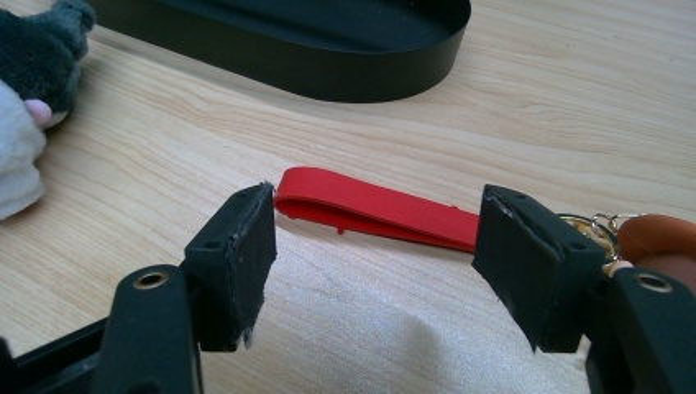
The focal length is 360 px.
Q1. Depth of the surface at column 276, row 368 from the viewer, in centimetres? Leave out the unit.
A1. 10.8

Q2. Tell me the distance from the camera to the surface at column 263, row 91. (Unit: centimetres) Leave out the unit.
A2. 19.8

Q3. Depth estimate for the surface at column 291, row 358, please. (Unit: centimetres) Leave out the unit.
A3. 11.1

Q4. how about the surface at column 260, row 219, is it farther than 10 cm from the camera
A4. No.

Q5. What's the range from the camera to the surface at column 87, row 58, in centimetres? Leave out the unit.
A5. 20.5

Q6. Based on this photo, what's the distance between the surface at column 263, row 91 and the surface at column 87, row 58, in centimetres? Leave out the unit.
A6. 10.6

